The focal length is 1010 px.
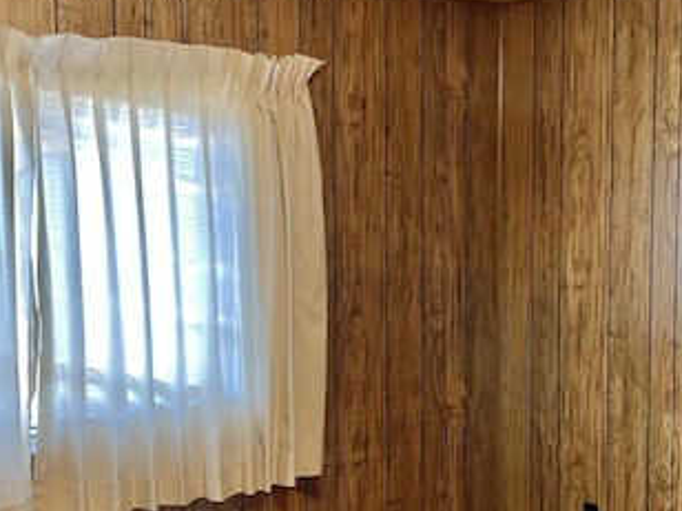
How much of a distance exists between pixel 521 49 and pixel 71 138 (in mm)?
1922

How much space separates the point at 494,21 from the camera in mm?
4151

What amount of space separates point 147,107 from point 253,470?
124 cm

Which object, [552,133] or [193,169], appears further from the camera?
[552,133]

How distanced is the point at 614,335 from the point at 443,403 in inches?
29.0

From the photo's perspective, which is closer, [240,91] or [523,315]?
[240,91]

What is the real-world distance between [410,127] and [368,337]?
2.70 feet

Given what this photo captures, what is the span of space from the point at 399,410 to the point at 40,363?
4.81 ft

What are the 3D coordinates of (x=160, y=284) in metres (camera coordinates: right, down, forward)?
(-0.56, 0.09, 3.17)

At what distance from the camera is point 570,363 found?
390 centimetres

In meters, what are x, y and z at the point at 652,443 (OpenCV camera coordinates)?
(1.13, 0.68, 3.60)

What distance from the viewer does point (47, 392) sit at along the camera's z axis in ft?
9.73

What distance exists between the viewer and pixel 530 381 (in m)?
4.06

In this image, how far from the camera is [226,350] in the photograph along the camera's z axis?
10.9 feet

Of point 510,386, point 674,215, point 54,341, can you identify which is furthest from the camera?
point 510,386

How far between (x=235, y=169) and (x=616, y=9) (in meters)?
1.53

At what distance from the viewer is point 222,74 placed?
10.9ft

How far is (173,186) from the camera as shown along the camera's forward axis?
3.18 m

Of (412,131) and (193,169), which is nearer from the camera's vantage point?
(193,169)

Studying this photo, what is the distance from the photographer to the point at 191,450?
324cm

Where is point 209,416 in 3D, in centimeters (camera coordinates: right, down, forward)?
(-43, 53, 327)

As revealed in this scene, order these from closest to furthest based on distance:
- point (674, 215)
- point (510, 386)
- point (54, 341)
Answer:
point (54, 341) → point (674, 215) → point (510, 386)

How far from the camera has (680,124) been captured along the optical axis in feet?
11.4
